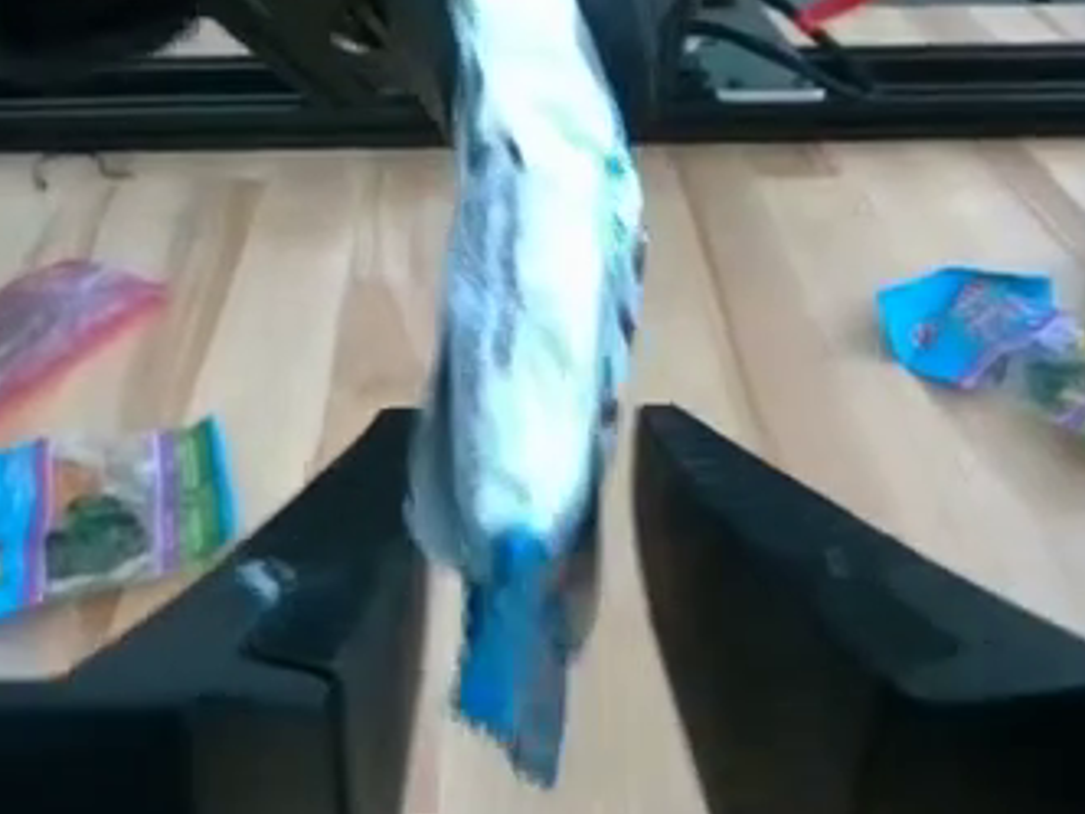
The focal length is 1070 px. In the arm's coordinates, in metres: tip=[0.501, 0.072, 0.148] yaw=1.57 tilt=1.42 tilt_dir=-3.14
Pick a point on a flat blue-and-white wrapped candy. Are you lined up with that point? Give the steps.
Flat blue-and-white wrapped candy: pixel (527, 325)
Going straight down, the gripper lands at: (558, 462)
Error right in the image ≈ -0.005 m
Error up in the image ≈ -0.015 m (measured parallel to the ground, though from here the point appears above the landing spot)
Image right, in the arm's axes = (cos(yaw), sin(yaw)) = (cos(1.57), sin(1.57)) = (0.001, 1.000)
Image up, in the arm's axes = (-sin(yaw), cos(yaw)) = (-1.000, 0.001)
Move = error right · image right + error up · image up = -0.005 · (0.001, 1.000) + (-0.015) · (-1.000, 0.001) = (0.015, -0.005) m
New position = tip + move = (0.501, 0.072) + (0.015, -0.005) = (0.516, 0.067) m
Length of the move = √(0.015² + (-0.005)²) = 0.016 m
Lined up (within 0.02 m)? 0.016 < 0.02, so yes
